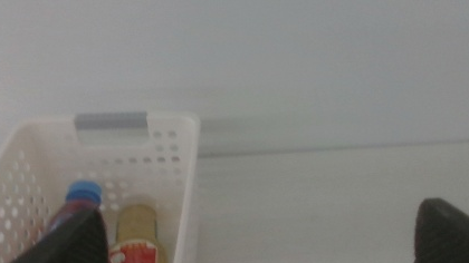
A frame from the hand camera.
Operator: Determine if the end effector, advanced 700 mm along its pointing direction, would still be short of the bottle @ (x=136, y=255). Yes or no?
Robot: No.
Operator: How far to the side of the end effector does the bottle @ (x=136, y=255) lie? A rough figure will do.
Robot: Should be 10 cm left.
